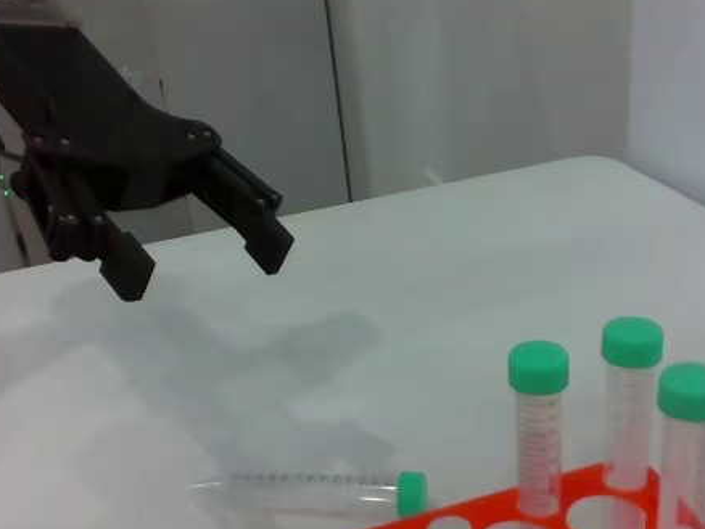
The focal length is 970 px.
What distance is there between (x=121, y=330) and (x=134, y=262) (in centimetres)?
26.5

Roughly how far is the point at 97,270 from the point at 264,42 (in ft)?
5.187

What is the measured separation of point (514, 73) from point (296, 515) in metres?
1.048

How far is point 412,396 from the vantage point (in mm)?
555

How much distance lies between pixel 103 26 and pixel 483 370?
1.783m

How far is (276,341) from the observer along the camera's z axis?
2.053 feet

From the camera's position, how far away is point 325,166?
2399 millimetres

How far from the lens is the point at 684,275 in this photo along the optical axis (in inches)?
26.14

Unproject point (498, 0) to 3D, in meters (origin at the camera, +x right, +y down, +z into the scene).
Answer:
(0.208, -0.376, 1.410)

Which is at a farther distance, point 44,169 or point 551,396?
point 44,169

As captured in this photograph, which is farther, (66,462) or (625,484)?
(66,462)

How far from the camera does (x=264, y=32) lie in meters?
2.235

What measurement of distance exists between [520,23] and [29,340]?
91.5 cm

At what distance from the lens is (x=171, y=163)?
0.421 m

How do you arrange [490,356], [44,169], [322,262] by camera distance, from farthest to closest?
[322,262] > [490,356] > [44,169]

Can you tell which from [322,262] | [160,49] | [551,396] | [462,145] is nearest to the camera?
[551,396]

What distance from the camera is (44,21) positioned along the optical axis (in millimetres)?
464

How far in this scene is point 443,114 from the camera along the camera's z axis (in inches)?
67.44

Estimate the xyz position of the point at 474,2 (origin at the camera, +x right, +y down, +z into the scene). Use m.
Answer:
(0.184, -0.396, 1.492)

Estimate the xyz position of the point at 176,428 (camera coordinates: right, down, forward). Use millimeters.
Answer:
(-98, 92, 544)

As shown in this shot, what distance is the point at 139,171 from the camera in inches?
16.40

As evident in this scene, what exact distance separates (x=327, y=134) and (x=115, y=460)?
1.893 meters
